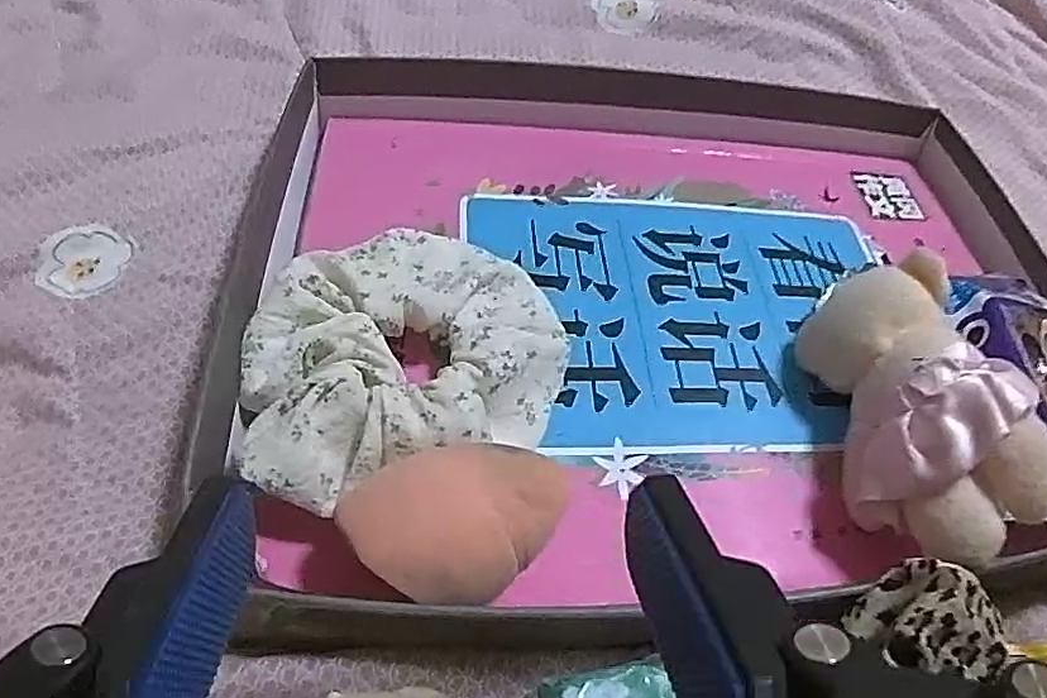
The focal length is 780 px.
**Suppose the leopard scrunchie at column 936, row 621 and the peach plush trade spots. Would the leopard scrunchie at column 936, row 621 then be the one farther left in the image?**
yes

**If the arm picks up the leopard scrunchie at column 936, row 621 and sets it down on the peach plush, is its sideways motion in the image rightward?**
no

